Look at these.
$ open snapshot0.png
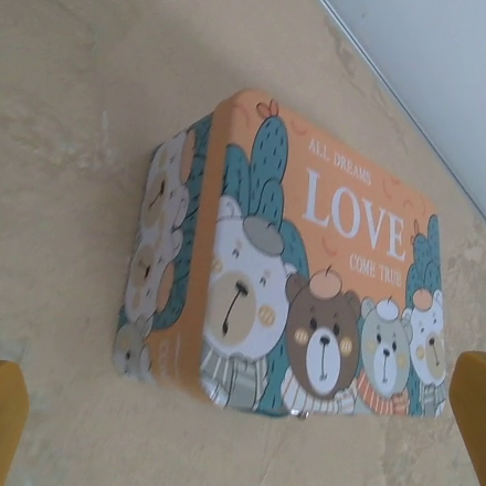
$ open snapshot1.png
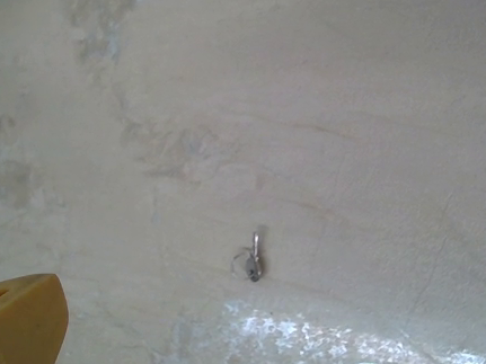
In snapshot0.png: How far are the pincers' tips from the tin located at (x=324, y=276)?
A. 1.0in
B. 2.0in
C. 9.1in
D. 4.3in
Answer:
D
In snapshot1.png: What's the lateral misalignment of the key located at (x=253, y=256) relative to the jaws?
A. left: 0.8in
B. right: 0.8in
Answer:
A
